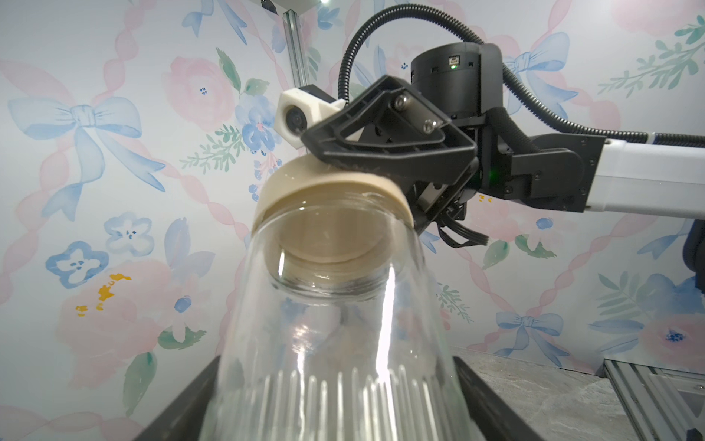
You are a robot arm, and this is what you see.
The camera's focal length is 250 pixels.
shallower of pixel (562, 85) and pixel (472, 305): Pixel (562, 85)
pixel (472, 305)–pixel (227, 49) distance: 87.1 centimeters
farther item, pixel (196, 62) vs pixel (104, 369): Pixel (196, 62)
